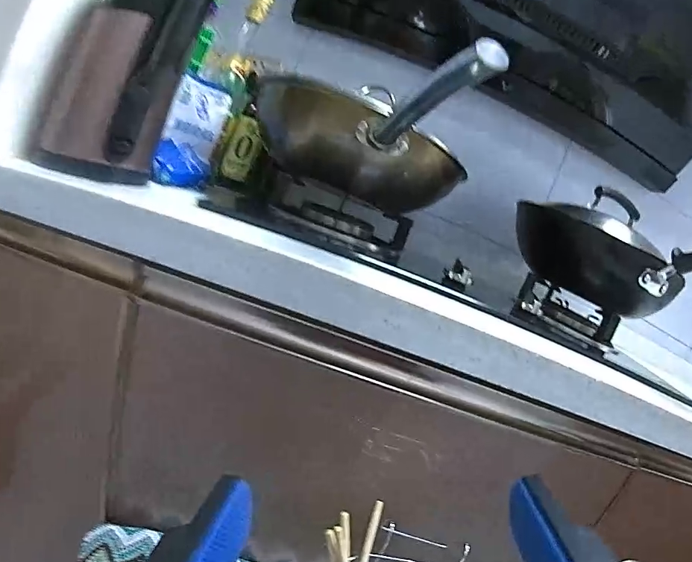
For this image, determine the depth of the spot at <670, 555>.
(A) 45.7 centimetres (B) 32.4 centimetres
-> (A) 45.7 centimetres
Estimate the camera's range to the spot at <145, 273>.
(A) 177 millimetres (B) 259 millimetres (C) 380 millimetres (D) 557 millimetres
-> (C) 380 millimetres
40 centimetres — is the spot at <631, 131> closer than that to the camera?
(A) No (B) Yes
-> (A) No
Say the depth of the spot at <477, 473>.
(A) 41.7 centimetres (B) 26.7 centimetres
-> (A) 41.7 centimetres
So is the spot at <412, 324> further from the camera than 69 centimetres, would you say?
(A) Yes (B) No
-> (B) No
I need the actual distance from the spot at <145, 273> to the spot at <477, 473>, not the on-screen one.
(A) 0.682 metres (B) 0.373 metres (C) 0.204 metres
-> (B) 0.373 metres
